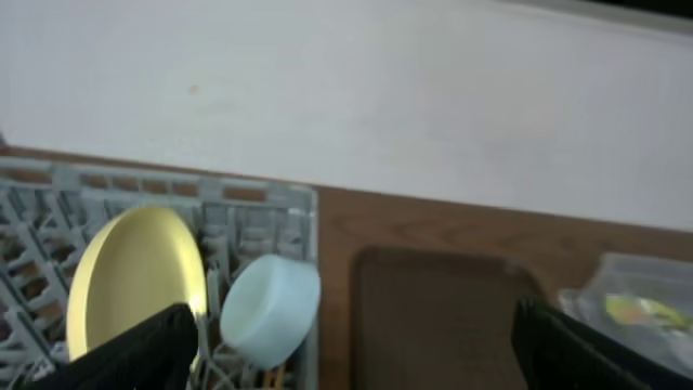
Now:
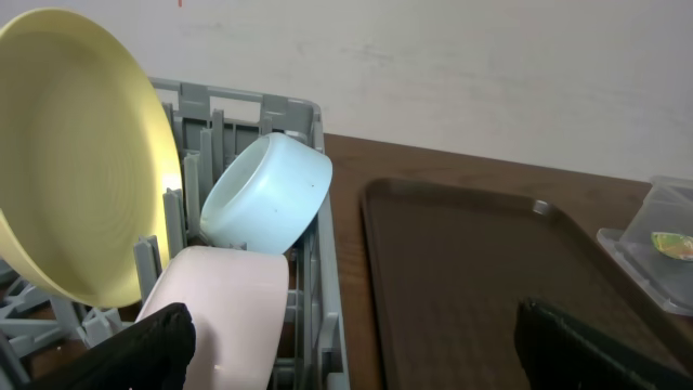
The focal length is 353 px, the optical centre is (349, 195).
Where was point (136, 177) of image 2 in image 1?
[171, 290]
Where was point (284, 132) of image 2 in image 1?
[286, 210]
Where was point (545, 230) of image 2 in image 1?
[511, 290]
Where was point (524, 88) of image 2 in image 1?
[505, 149]
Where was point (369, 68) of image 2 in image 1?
[363, 136]
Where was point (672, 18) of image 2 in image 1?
[640, 93]
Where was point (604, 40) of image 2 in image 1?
[578, 111]
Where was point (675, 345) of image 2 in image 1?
out of view
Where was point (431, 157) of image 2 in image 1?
[420, 209]
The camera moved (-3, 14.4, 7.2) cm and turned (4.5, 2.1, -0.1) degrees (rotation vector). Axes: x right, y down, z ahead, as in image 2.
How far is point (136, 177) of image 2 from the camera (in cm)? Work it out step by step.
In image 1: (171, 290)
Lens distortion: small
Corrected for the turn = (171, 290) rotated by (-4.5, -2.1, 0.1) degrees = (150, 322)
Disparity in y = 322 − 177 = 145 px
Pixels from centre = 322 − 195 = 127 px
Depth = (focal length × move down − pixels from centre × move ahead) ÷ disparity = (353 × 14.4 − 127 × 7.2) ÷ 145 = (5083.2 − 914.4) ÷ 145 = 4168.8 ÷ 145 = 28.8 cm
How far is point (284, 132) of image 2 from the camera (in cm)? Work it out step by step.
In image 1: (286, 210)
Lens distortion: small
Corrected for the turn = (286, 210) rotated by (-4.5, -2.1, 0.1) degrees = (272, 238)
Disparity in y = 238 − 132 = 106 px
Pixels from centre = 238 − 195 = 43 px
Depth = (focal length × move down − pixels from centre × move ahead) ÷ disparity = (353 × 14.4 − 43 × 7.2) ÷ 106 = (5083.2 − 309.6) ÷ 106 = 4773.6 ÷ 106 = 45.0 cm
